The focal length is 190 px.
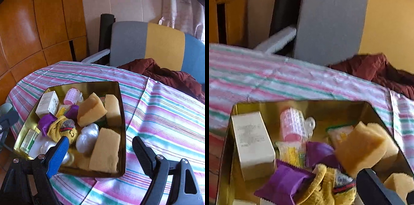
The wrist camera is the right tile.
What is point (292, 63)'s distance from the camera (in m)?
0.610

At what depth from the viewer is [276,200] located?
0.654 feet

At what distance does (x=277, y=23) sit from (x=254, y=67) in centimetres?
69.8

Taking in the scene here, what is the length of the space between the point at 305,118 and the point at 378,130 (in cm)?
15.2

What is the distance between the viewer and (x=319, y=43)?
3.486ft

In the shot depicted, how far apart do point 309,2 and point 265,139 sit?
975 mm

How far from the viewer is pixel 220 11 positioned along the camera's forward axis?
99.5cm

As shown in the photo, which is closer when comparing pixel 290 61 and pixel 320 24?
pixel 290 61

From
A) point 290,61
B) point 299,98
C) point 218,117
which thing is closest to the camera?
point 218,117

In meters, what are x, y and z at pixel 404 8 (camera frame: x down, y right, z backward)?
(-0.535, 0.557, -0.875)

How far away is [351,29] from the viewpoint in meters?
0.986

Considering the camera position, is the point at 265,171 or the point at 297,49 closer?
the point at 265,171

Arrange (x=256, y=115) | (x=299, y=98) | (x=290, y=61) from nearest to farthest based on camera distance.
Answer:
1. (x=256, y=115)
2. (x=299, y=98)
3. (x=290, y=61)

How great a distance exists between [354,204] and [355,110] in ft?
0.694

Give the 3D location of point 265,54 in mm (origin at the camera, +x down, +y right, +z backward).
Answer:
(-173, -161, -644)

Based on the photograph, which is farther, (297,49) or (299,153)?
(297,49)

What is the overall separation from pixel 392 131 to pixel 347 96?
15.3cm

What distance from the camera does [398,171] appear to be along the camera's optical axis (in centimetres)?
27.8

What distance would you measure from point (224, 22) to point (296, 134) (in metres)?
1.072

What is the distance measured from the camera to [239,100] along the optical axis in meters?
0.416

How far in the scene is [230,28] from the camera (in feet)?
3.690

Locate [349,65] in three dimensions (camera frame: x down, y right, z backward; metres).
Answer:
(-0.138, 0.145, -0.687)

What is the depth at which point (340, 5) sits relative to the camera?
0.958 m
